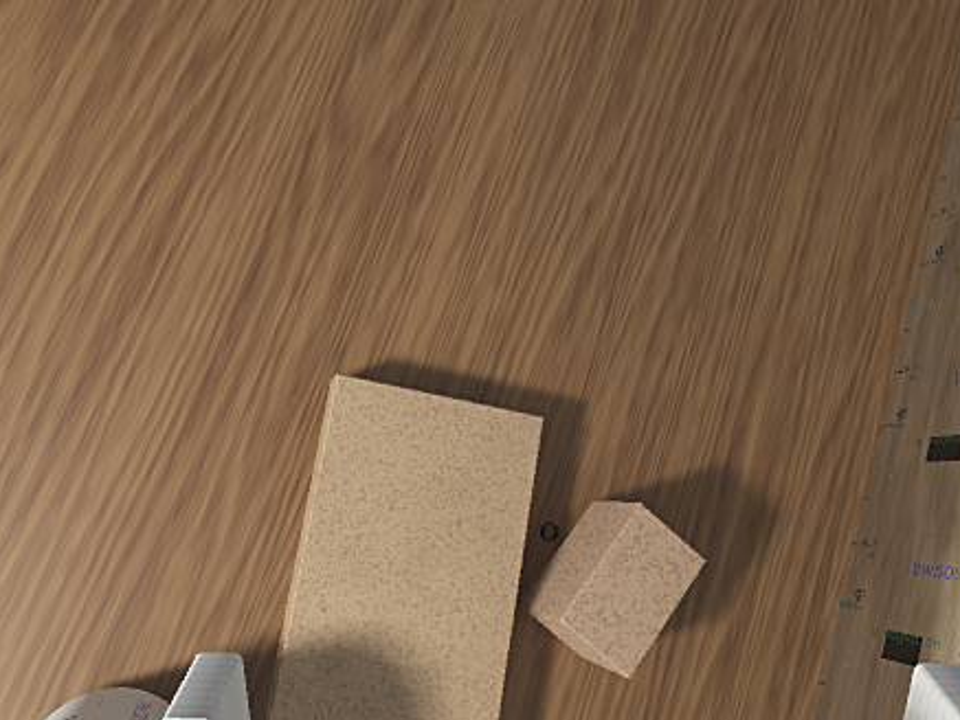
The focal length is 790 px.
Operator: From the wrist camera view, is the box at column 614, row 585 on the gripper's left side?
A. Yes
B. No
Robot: B
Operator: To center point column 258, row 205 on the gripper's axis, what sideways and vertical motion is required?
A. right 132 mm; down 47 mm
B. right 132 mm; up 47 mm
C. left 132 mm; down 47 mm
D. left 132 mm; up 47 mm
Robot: D
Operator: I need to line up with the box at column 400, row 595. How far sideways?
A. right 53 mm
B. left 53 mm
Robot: B
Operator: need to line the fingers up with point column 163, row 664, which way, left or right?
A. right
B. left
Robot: B
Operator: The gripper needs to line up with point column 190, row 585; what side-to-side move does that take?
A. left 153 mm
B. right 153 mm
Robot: A
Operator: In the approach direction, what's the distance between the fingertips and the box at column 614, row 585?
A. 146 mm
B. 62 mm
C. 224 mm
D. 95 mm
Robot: C
